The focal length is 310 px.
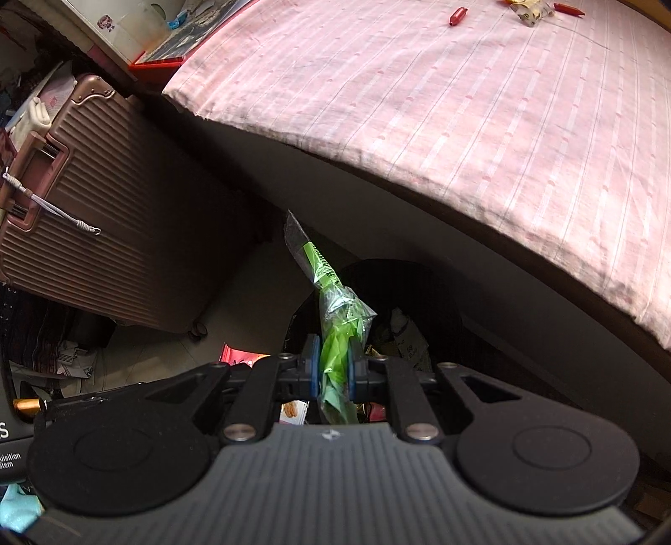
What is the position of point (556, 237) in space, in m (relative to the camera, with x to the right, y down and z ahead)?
(0.148, -0.020, 0.167)

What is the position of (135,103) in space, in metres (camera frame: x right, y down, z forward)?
(-0.407, -0.340, 0.484)

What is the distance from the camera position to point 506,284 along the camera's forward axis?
1.104ft

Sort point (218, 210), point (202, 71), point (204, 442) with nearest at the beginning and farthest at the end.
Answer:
point (204, 442) → point (202, 71) → point (218, 210)

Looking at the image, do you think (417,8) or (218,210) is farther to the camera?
(218,210)

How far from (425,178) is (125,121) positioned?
0.603m

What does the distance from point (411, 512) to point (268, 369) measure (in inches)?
2.47

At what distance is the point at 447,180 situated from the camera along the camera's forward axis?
0.668 ft

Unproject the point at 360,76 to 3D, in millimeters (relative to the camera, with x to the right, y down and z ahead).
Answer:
(27, -185, 260)

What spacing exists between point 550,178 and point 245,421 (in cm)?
23.3

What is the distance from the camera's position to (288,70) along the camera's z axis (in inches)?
11.78

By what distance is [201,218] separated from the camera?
786 mm

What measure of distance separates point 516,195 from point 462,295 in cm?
35.1

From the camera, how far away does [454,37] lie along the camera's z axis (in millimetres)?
242

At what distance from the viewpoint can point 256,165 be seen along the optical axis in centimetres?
66.6

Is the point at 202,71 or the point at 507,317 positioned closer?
the point at 202,71

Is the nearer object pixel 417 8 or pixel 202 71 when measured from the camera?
pixel 417 8

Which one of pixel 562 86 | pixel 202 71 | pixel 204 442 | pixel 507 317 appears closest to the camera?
pixel 204 442

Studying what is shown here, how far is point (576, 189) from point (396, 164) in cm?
13.9

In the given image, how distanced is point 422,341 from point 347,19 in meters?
0.525

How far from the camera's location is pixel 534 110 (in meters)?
0.195

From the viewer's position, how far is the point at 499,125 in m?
0.202

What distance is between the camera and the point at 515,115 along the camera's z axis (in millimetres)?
200
